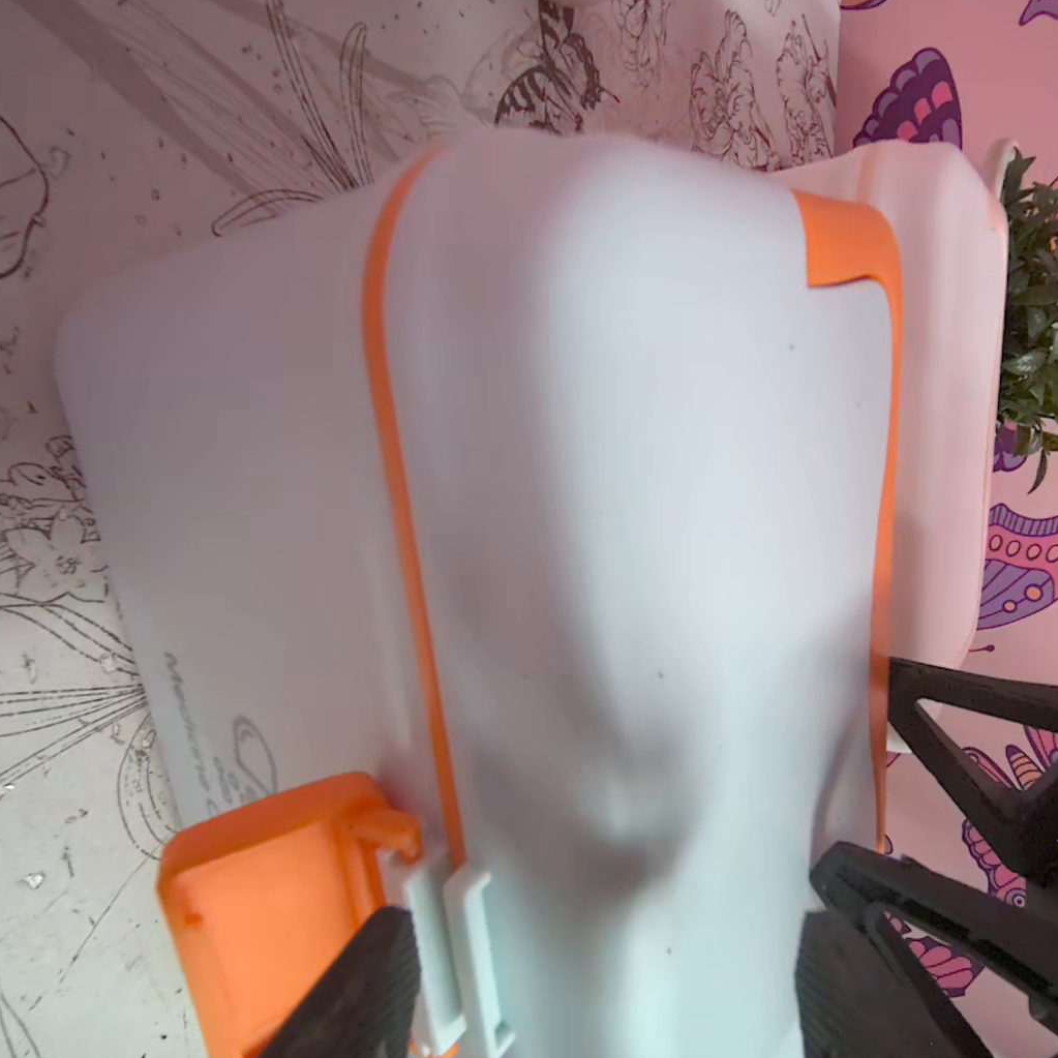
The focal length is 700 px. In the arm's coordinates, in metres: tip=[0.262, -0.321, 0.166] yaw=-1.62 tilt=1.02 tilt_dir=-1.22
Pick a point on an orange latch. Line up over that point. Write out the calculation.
Orange latch: pixel (254, 892)
Spot straight below the gripper: (577, 930)
Offset right in the picture ≈ -0.024 m
Offset up in the picture ≈ 0.006 m
Picture right, in the arm's axes = (cos(yaw), sin(yaw)) = (cos(-1.62), sin(-1.62)) = (-0.049, -0.999)
Picture up, in the arm's axes = (-sin(yaw), cos(yaw)) = (0.999, -0.049)
Move = offset right * picture right + offset up * picture up = -0.024 * (-0.049, -0.999) + 0.006 * (0.999, -0.049) = (0.007, 0.024) m
Goal = tip + move = (0.262, -0.321) + (0.007, 0.024) = (0.269, -0.297) m
Distance to move = sqrt(0.007^2 + 0.024^2) = 0.025 m
Lined up to begin with (within 0.02 m)? 0.025 >= 0.02, so no
